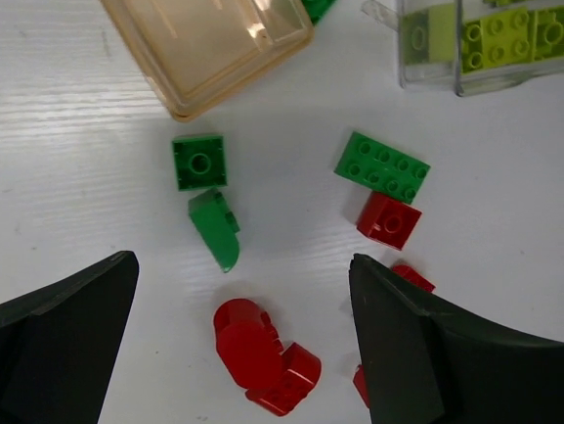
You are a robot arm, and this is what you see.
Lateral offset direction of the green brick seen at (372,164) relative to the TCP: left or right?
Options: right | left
right

